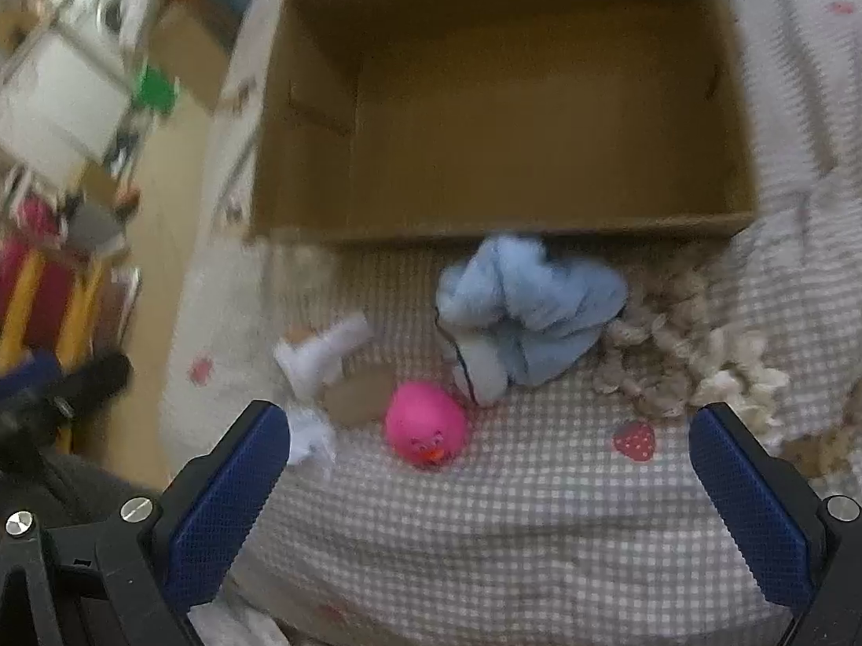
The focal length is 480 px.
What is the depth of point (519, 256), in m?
0.218
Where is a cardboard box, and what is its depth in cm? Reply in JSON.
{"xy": [528, 71], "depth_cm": 33.0}
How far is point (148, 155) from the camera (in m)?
1.752
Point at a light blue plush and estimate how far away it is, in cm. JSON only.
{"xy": [545, 312], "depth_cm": 21.8}
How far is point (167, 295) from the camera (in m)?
1.239
